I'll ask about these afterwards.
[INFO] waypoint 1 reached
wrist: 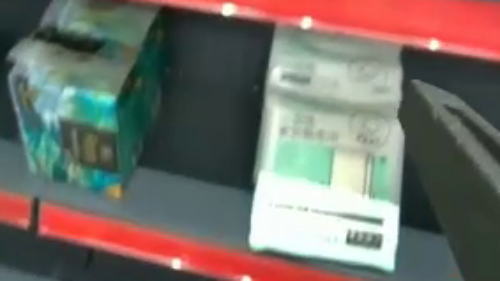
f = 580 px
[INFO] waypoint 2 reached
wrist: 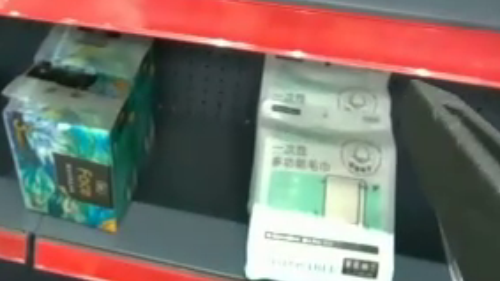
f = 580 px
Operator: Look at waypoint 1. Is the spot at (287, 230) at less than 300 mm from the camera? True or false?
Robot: False
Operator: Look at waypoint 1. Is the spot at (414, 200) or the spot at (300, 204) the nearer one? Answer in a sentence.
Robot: Checking the spot at (414, 200) against the spot at (300, 204), the one with less depth is the spot at (300, 204).
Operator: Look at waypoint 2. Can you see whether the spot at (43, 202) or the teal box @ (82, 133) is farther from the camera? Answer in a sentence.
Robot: Comparing how far the spot at (43, 202) and the teal box @ (82, 133) are from the camera, the farther is the spot at (43, 202).
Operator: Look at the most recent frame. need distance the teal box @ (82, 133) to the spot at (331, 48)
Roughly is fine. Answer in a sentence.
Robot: Between the teal box @ (82, 133) and the spot at (331, 48), the distance is 297 mm.
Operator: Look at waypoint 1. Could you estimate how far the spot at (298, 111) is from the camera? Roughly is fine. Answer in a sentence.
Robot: The camera sees the spot at (298, 111) at a depth of 743 mm.
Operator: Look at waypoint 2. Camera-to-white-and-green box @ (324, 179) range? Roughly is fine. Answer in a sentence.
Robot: The image puts the white-and-green box @ (324, 179) at a depth of 750 mm.
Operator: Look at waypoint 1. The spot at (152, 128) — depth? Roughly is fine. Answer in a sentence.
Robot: The camera depth at the spot at (152, 128) is 815 mm.
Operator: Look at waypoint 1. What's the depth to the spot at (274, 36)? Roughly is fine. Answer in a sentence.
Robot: The estimated depth of the spot at (274, 36) from the camera is 797 mm.
